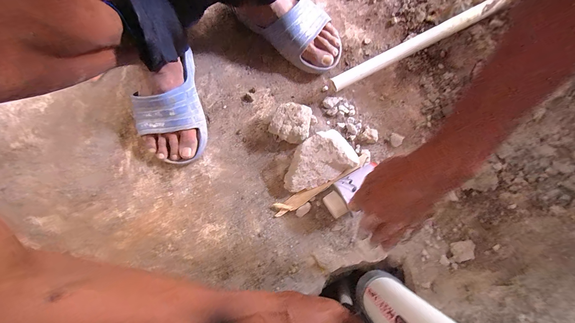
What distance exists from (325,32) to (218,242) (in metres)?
0.44

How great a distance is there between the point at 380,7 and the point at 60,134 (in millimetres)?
697

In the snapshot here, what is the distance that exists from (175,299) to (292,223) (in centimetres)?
24.2

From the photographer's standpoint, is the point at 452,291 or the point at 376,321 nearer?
the point at 376,321

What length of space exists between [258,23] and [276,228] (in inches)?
15.85

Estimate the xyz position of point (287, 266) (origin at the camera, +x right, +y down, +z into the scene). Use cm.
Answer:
(0.0, 18.1, 41.8)

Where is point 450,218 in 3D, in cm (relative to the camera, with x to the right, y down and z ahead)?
(27.9, 9.7, 41.6)

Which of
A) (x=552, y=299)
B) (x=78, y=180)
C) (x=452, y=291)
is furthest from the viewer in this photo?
(x=78, y=180)

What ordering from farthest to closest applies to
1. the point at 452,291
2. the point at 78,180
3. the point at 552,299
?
the point at 78,180 → the point at 452,291 → the point at 552,299

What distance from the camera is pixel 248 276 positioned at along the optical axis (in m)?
0.42

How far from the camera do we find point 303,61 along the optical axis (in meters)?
0.48

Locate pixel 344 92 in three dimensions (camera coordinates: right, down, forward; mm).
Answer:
(115, -141, 496)

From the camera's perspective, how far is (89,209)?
1.442ft

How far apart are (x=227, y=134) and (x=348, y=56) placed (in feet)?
0.98

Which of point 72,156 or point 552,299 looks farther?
point 72,156

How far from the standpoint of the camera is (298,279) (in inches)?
16.12

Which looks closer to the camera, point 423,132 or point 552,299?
point 552,299

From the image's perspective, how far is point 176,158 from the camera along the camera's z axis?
448mm

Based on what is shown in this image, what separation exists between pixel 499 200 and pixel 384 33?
0.39 meters

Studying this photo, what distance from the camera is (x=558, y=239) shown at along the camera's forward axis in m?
0.37

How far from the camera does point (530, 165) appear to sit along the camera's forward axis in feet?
1.34

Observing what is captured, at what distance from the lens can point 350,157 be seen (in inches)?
16.56

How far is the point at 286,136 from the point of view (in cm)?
44.3
